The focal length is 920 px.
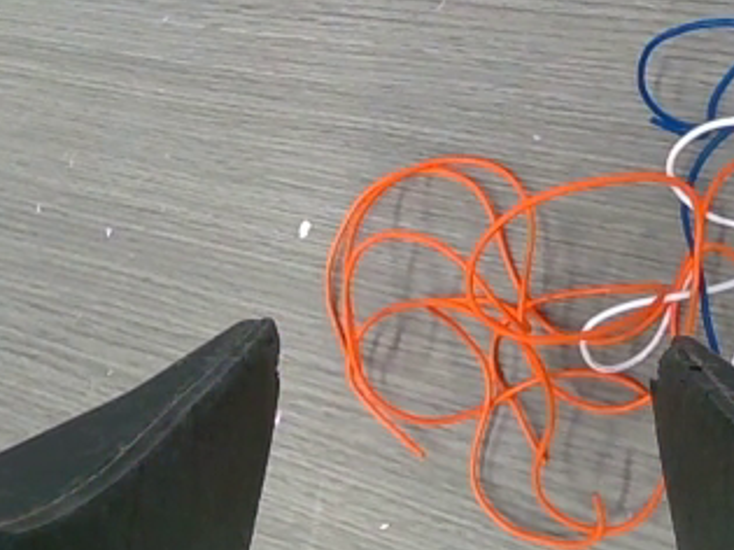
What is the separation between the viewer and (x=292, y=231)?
0.991 ft

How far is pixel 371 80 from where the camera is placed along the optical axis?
11.44 inches

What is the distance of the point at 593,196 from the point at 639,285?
32 millimetres

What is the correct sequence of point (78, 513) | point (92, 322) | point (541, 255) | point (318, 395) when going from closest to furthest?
point (78, 513)
point (541, 255)
point (318, 395)
point (92, 322)

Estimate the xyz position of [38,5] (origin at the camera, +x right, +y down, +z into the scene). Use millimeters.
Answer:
(-123, -102, 357)

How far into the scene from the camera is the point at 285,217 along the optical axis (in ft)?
0.996

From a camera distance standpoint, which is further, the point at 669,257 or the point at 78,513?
the point at 669,257

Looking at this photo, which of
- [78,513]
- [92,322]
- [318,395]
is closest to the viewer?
[78,513]

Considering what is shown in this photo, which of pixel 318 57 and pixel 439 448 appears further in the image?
pixel 318 57

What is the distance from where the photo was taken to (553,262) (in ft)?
0.857

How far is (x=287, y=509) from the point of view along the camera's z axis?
0.299 meters

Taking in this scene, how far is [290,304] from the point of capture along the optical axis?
30.1 cm

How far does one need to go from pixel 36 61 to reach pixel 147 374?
12.8 centimetres

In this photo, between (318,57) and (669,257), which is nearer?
(669,257)

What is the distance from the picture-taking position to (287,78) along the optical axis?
12.01 inches

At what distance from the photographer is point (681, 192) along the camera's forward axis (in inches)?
9.57

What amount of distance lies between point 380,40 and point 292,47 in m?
0.033

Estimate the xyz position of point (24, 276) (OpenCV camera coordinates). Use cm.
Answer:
(-12.6, 0.0, 35.5)

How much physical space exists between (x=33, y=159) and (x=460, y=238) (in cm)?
17.4

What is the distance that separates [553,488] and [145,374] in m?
0.148

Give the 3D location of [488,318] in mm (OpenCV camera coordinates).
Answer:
(36, 13, 267)

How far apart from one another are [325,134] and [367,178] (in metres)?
0.021

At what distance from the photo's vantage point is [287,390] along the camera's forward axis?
11.84 inches
